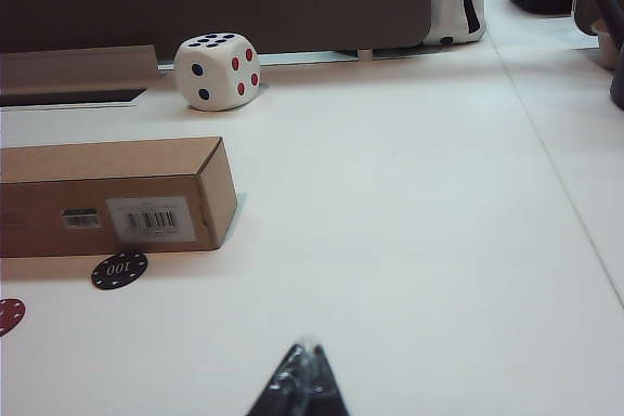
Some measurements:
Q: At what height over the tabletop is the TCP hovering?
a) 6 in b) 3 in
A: a
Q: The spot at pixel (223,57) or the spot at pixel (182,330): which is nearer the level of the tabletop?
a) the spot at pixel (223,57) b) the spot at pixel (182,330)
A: b
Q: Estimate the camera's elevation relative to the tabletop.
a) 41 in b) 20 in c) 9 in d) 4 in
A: c
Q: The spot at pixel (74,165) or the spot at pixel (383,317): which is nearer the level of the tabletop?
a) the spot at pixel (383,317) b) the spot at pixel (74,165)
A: a
